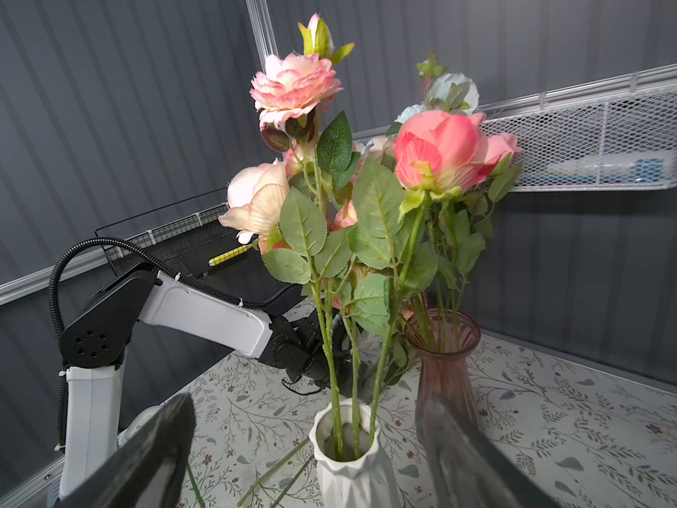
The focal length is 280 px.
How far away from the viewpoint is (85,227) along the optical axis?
0.575m

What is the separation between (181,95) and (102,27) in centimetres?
18.7

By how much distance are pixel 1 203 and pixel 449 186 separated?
0.776 metres

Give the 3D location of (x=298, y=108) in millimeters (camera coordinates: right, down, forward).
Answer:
(-31, -105, 214)

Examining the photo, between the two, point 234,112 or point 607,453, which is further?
point 234,112

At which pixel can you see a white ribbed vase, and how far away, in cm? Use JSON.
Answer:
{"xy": [350, 476], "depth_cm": 26.2}

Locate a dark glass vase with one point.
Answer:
(443,365)

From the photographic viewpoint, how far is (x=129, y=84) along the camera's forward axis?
0.602 m

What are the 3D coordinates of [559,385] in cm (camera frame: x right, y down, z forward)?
(39.7, 22.2, 56.9)

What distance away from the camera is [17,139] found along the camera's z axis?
483mm

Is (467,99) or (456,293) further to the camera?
(467,99)

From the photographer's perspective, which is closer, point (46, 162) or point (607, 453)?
point (607, 453)

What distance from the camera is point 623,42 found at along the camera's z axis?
1.406 feet

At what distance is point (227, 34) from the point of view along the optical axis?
29.55 inches

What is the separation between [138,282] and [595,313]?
768 mm

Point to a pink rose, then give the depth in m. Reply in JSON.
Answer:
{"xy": [440, 151], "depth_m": 0.220}

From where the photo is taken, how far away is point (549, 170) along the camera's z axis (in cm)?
47.8

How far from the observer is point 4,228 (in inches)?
19.06

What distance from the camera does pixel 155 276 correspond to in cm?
34.4

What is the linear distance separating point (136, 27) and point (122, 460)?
0.868 m
